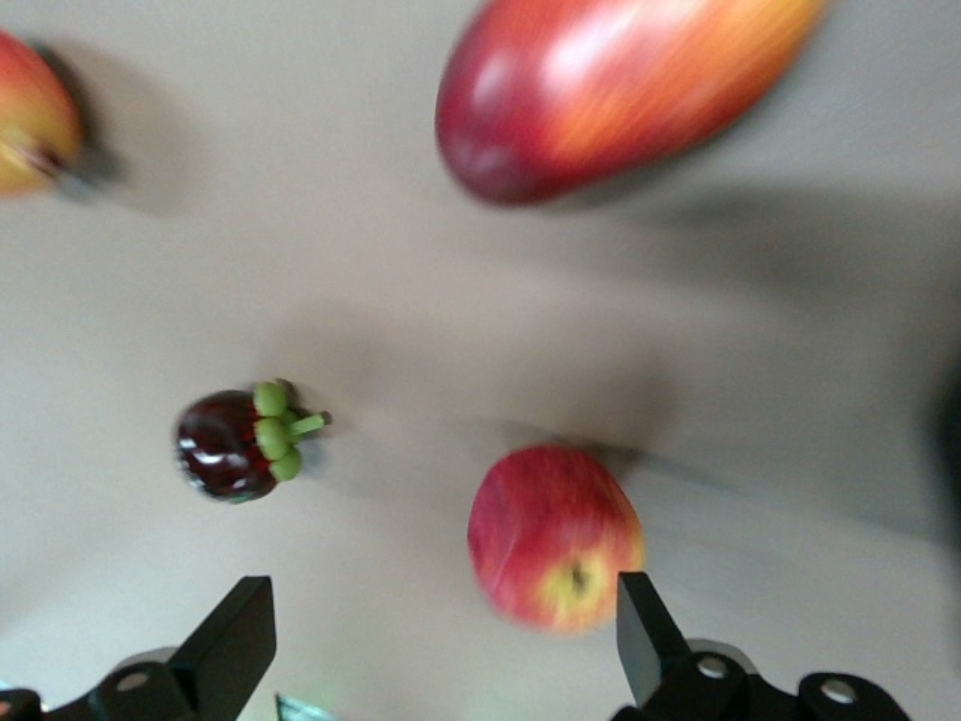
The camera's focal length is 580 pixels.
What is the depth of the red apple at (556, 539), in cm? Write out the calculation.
Actual span ≈ 7.1 cm
Edge pixels: (467, 539), (643, 539)
Apparent span = 643 - 467 = 176 px
Depth = focal length × actual span / apparent span = 580 × 7.1 / 176 = 23.4 cm
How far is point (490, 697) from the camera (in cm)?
37.6
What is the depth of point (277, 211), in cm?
27.5
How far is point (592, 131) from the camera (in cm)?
15.8
